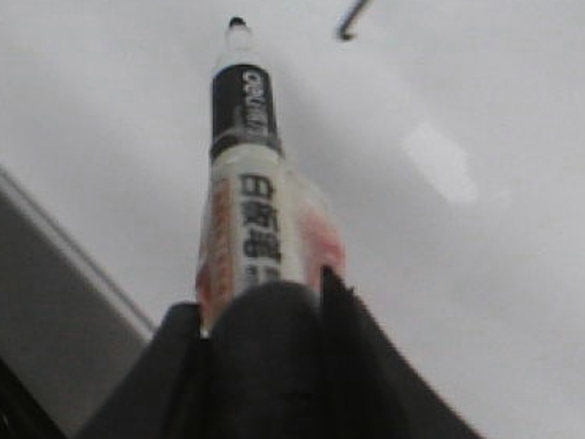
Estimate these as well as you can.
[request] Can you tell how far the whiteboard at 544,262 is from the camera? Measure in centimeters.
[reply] 24.7 centimeters
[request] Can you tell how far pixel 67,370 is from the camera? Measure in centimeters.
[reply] 109.7 centimeters
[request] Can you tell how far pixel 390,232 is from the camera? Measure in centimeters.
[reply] 27.9 centimeters
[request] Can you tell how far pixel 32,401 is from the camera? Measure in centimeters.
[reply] 107.0 centimeters
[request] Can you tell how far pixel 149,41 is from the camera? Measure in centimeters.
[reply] 30.0 centimeters
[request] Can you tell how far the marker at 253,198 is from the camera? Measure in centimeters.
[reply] 14.4 centimeters
